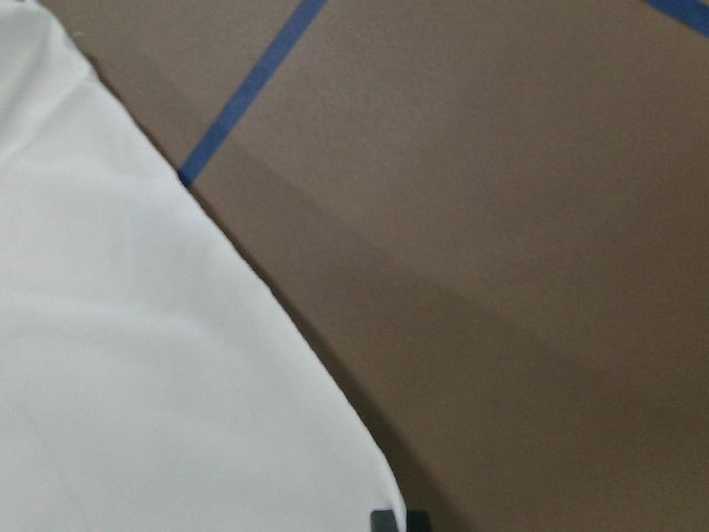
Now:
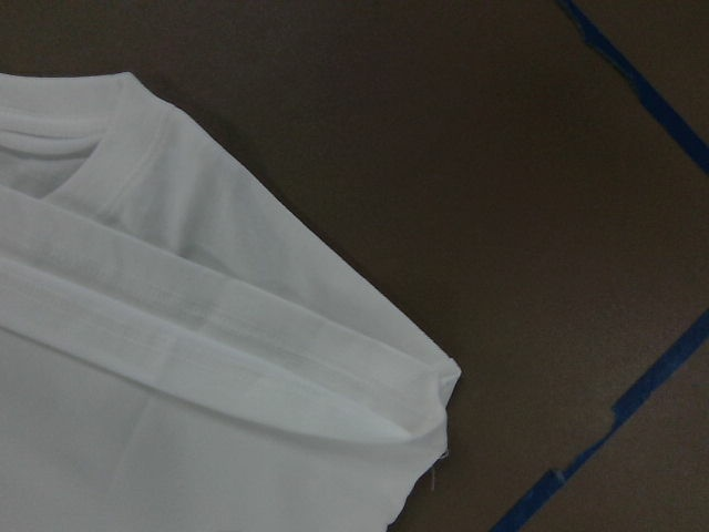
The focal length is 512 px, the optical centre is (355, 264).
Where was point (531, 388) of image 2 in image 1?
out of view
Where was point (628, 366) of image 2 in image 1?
out of view
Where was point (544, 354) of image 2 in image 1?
out of view
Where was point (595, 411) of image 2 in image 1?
out of view
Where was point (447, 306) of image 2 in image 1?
out of view
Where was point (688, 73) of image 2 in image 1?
out of view
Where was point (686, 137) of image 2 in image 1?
out of view
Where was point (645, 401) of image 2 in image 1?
out of view
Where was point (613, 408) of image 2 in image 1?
out of view
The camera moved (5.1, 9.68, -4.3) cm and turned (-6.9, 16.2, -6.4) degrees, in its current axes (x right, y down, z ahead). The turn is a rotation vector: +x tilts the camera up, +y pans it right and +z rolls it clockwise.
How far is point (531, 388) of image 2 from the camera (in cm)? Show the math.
In image 1: out of view, so can't triangulate
Depth ≈ 24.9 cm
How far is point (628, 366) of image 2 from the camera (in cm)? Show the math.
In image 1: out of view, so can't triangulate
Depth ≈ 25.1 cm
